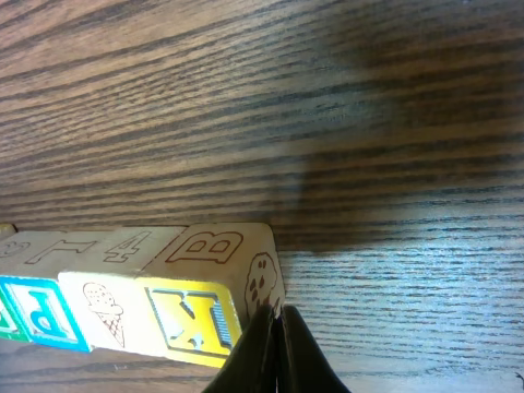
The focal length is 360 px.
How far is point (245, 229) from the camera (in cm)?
10.7
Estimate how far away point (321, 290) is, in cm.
11.4
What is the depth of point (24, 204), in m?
0.145
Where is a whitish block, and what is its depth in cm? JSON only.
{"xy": [107, 299], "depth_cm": 10.1}
